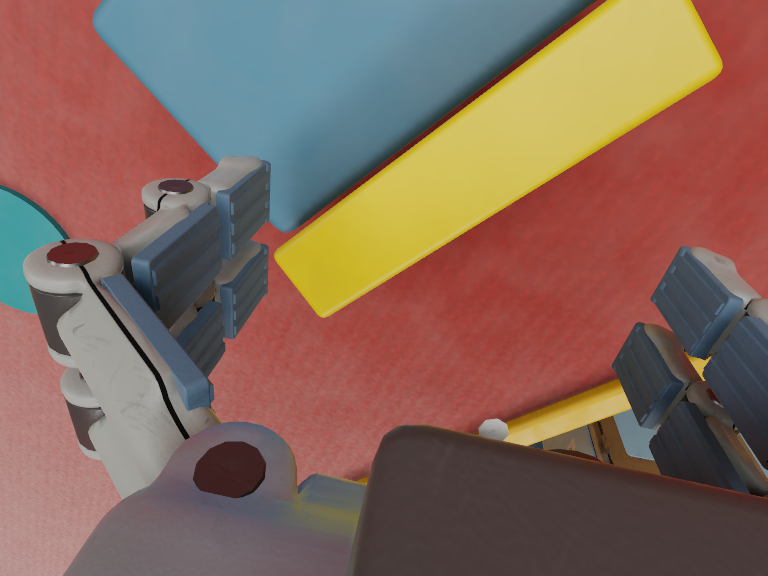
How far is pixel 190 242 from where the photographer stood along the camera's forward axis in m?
0.10

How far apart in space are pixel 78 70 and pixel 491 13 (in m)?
0.27

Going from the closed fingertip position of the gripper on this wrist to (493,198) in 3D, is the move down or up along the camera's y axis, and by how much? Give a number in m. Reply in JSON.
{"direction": "up", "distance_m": 0.029}

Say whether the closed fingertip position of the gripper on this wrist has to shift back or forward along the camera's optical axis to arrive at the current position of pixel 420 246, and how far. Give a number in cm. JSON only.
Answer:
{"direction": "forward", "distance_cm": 4.6}

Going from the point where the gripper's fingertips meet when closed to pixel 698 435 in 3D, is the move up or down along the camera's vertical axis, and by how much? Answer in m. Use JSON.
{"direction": "down", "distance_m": 0.041}

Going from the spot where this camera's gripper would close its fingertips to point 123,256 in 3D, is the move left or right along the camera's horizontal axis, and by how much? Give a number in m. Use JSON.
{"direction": "left", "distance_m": 0.073}

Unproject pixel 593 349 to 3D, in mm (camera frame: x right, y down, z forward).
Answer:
(157, 46, 348)

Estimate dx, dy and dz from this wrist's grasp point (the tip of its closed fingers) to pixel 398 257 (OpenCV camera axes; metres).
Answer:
(-0.016, -0.007, 0.050)

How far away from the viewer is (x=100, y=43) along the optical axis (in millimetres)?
286

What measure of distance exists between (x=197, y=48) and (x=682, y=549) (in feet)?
0.77

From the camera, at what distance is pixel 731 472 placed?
103mm

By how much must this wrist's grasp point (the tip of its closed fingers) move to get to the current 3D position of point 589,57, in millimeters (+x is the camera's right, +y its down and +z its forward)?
(45, -70, 5)

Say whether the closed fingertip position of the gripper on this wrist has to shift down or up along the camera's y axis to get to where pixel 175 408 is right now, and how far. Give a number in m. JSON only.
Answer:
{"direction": "down", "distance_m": 0.022}

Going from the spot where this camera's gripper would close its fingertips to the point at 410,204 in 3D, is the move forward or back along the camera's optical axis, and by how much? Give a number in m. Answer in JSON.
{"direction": "forward", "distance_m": 0.040}

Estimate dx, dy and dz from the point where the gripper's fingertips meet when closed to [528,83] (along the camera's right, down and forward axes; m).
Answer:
(0.027, -0.065, 0.012)

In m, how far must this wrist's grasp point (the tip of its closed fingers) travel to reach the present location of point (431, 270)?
0.19

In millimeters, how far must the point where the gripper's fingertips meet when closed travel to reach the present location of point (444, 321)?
211

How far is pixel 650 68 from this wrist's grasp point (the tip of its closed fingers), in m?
0.09

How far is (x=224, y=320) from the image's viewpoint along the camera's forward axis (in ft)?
0.44
